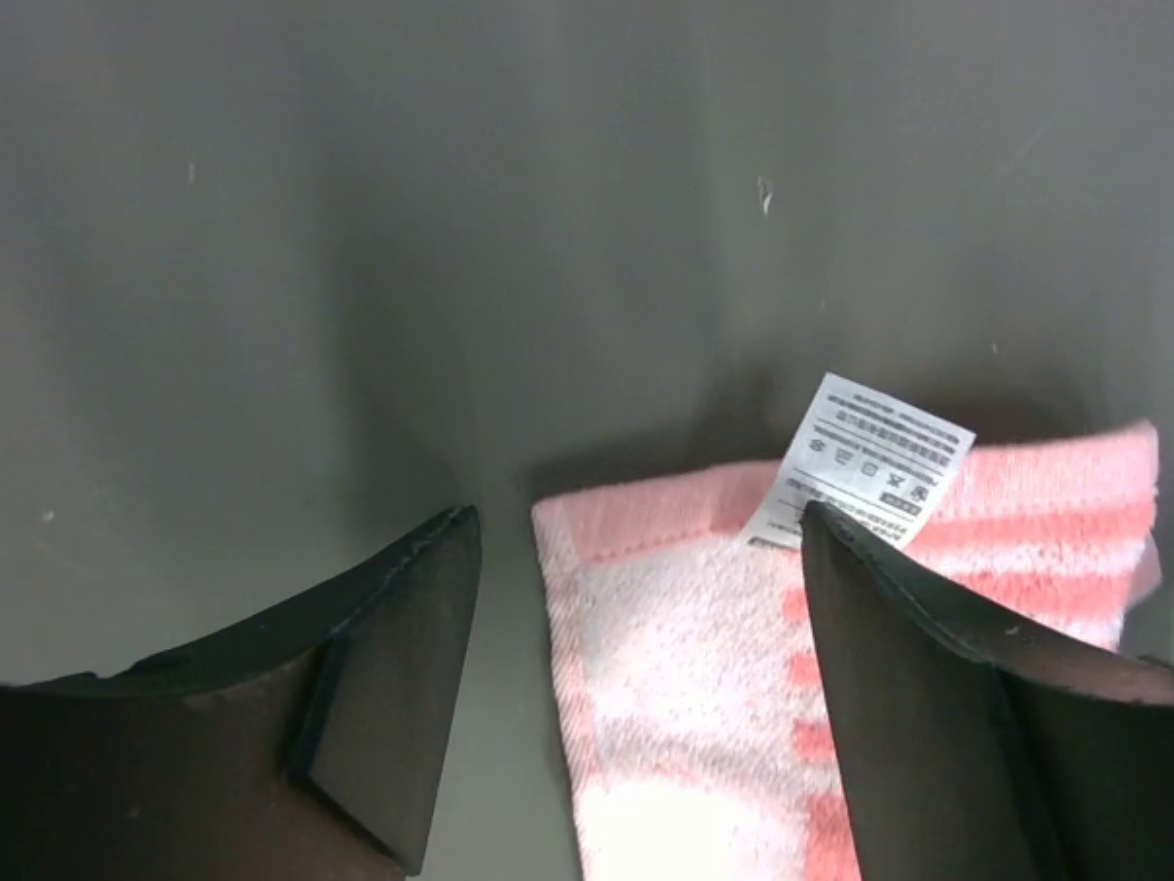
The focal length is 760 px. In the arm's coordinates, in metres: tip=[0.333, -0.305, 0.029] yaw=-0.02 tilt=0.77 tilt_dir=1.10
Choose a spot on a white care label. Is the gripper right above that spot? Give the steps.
White care label: pixel (875, 458)
Where the gripper would land: (622, 511)
Offset right in the image ≈ 0.050 m
Offset up in the image ≈ 0.010 m
Image right, in the arm's axes = (cos(yaw), sin(yaw)) = (cos(-0.02), sin(-0.02)) = (1.000, -0.020)
Image up, in the arm's axes = (-sin(yaw), cos(yaw)) = (0.020, 1.000)
Move = offset right × image right + offset up × image up = 0.050 × (1.000, -0.020) + 0.010 × (0.020, 1.000) = (0.050, 0.009) m
Target = tip + move = (0.333, -0.305) + (0.050, 0.009) = (0.383, -0.296) m
Length of the move = √(0.050² + 0.009²) = 0.051 m
Lined up (within 0.02 m)? 0.051 ≥ 0.02, so no
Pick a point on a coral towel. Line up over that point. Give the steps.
Coral towel: pixel (685, 666)
Where the gripper would land: (622, 511)
Offset right in the image ≈ 0.016 m
Offset up in the image ≈ -0.039 m
Image right, in the arm's axes = (cos(yaw), sin(yaw)) = (cos(-0.02), sin(-0.02)) = (1.000, -0.020)
Image up, in the arm's axes = (-sin(yaw), cos(yaw)) = (0.020, 1.000)
Move = offset right × image right + offset up × image up = 0.016 × (1.000, -0.020) + (-0.039) × (0.020, 1.000) = (0.015, -0.039) m
Target = tip + move = (0.333, -0.305) + (0.015, -0.039) = (0.348, -0.344) m
Length of the move = √(0.015² + (-0.039)²) = 0.042 m
Lined up to begin with (within 0.02 m)? 0.042 ≥ 0.02, so no
